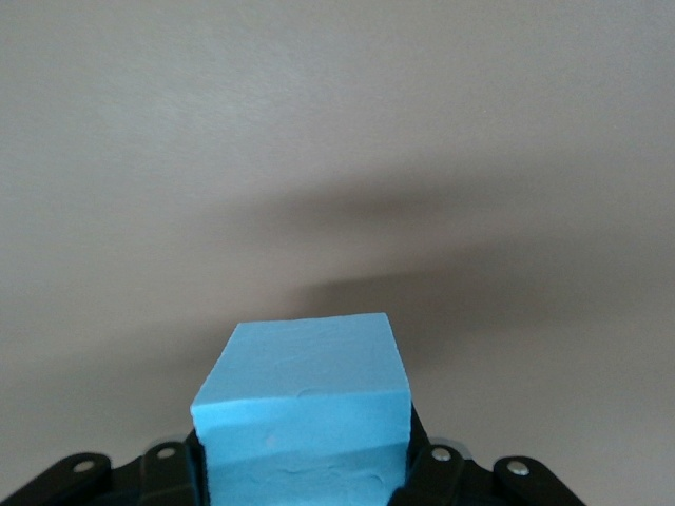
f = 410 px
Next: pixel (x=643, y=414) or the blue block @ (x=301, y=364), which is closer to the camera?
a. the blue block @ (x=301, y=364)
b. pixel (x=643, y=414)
a
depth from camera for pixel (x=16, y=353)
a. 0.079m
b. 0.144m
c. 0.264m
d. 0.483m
c
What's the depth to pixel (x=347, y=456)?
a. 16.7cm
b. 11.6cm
b
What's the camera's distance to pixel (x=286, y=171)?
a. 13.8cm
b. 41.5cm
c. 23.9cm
c
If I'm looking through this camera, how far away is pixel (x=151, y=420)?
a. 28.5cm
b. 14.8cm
a
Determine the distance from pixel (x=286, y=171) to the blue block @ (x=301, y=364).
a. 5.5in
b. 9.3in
a
